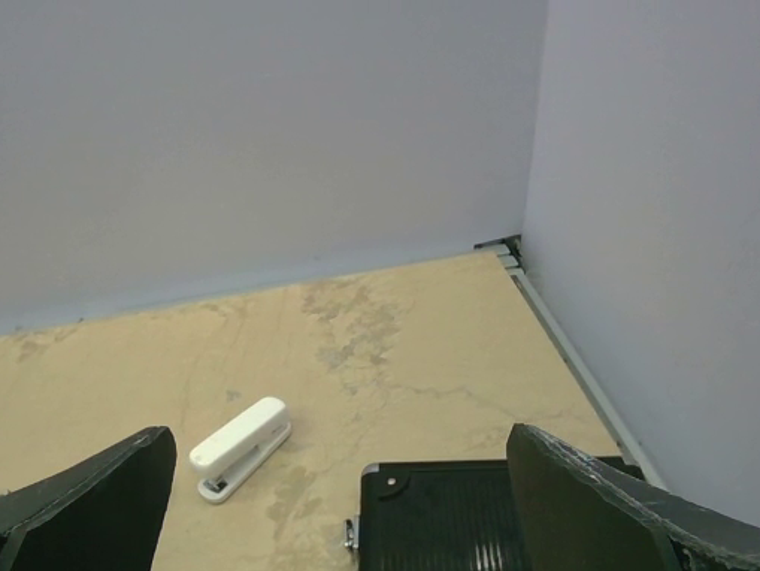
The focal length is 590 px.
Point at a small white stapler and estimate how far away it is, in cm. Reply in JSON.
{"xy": [236, 449], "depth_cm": 49.7}
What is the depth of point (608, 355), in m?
0.601
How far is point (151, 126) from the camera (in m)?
0.622
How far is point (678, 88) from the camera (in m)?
0.434
